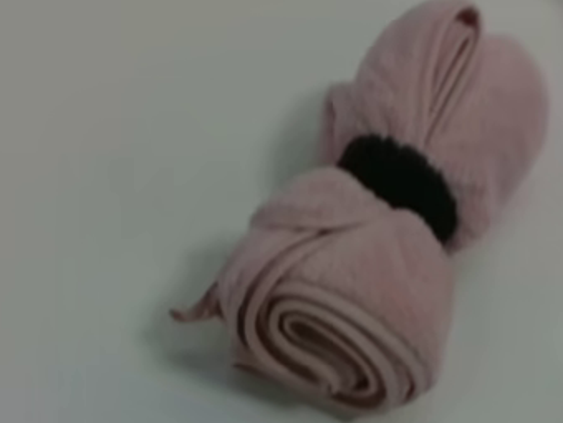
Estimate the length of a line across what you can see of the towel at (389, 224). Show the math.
Actual span ≈ 19.5 cm
Opposite edges: (279, 381), (517, 44)
Apparent span = sqrt((517 - 279)^2 + (381 - 44)^2) = 413 px
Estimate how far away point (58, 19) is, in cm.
59.3
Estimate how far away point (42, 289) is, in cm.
48.2
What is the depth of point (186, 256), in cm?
49.3
